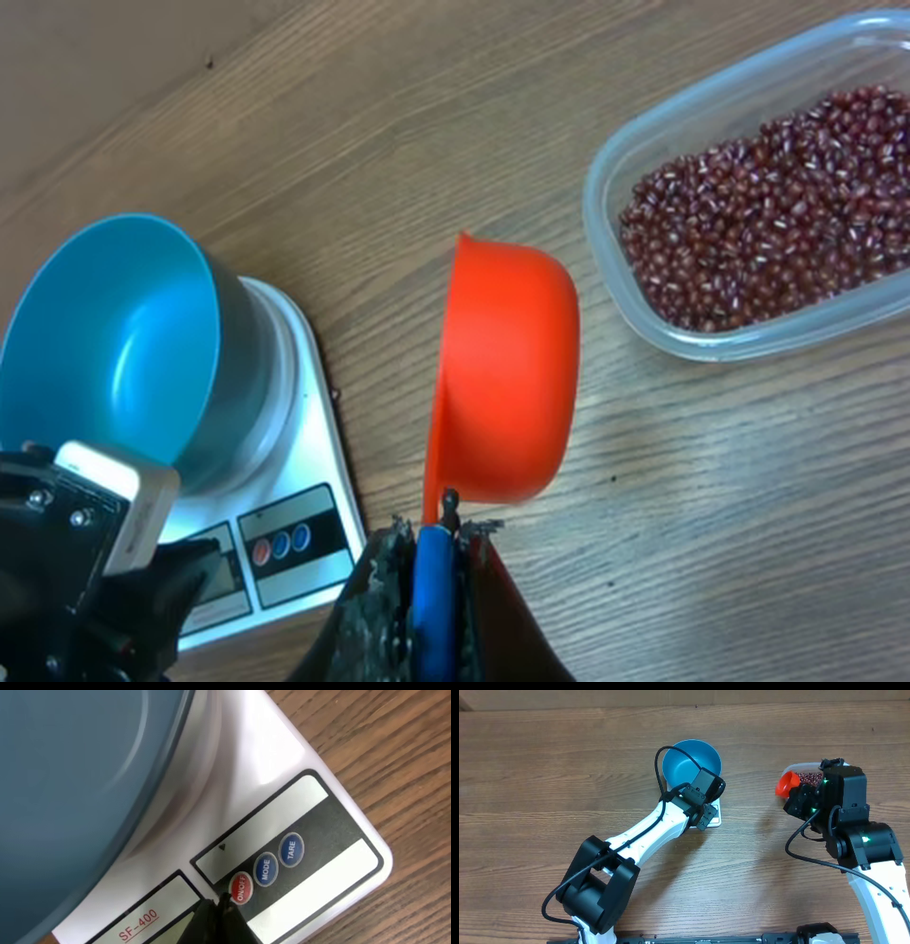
Operator: Tell me the distance from the viewpoint to the spot at [267, 892]. Give it in centimetres. No need to be exact.
Robot: 13 centimeters.
Operator: What's the distance from my viewpoint to the scale seen at [324, 815] (centimetres)? No need to be exact.
Robot: 12 centimeters.
Operator: Report the point-to-point distance between the scale seen at [324, 815] and the spot at [95, 704]. Give it in centimetres. No need to be exact.
Robot: 11 centimeters.
Operator: The spot at [424, 708] — depth (centimetres)? No need to be exact.
Robot: 13 centimeters.
Operator: Measure how far the spot at [32, 750] and the spot at [200, 787] are from each other. Give it in centimetres. No need to be exact.
Robot: 7 centimeters.
Operator: Find the distance between the spot at [200, 787] and the camera. Give it in centimetres. No need to be exact.
Robot: 12 centimeters.
